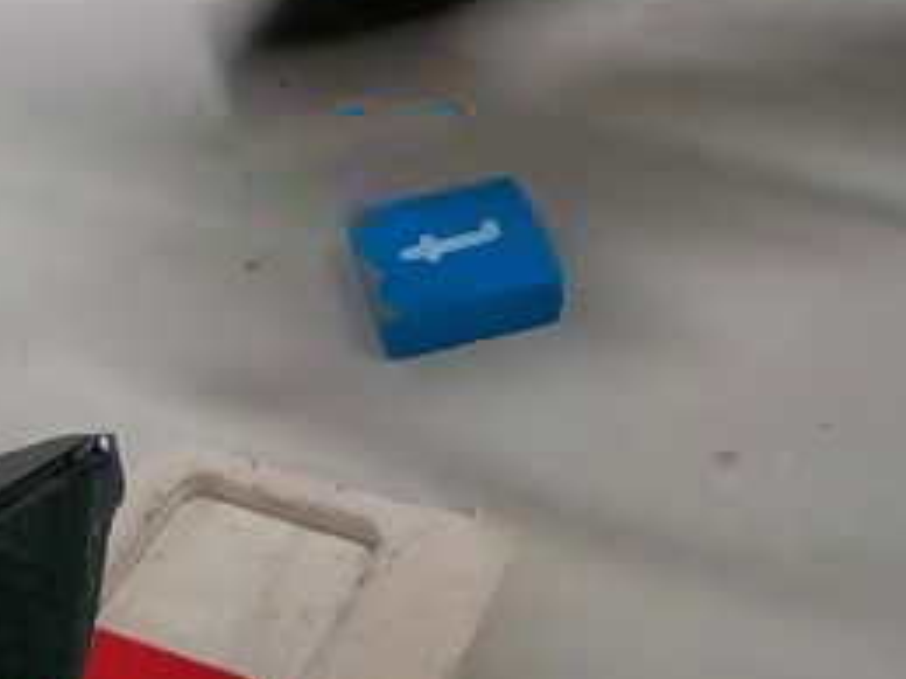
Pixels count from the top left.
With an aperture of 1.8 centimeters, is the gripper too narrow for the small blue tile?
yes

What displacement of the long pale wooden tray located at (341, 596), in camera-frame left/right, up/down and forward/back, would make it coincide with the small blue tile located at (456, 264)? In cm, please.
right by 1.5, then up by 4.8, then forward by 3.6

